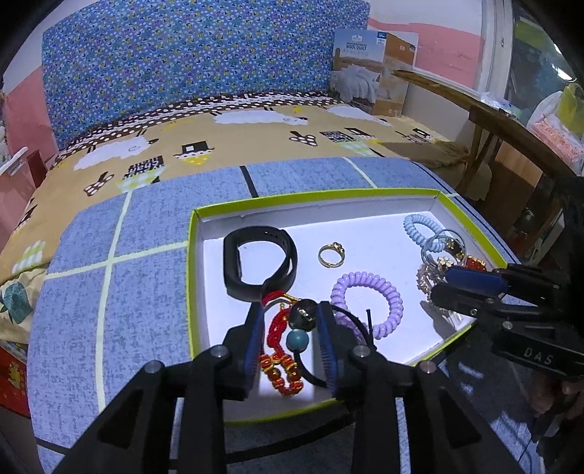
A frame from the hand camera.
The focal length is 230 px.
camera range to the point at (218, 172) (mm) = 268
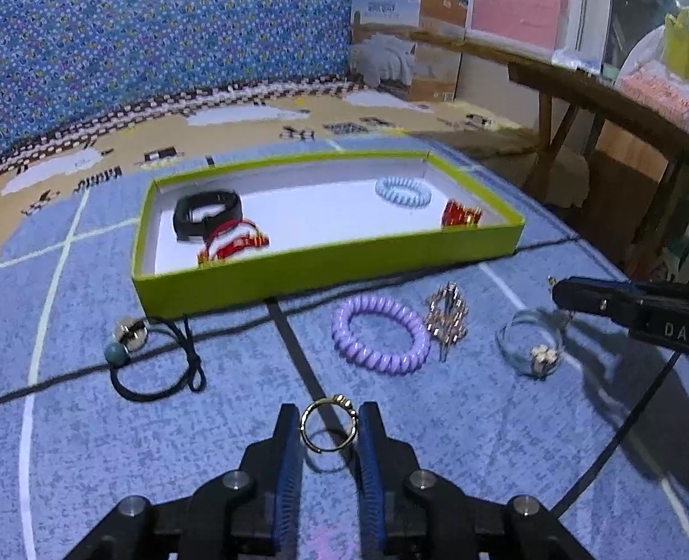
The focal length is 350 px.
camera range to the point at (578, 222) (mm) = 1043
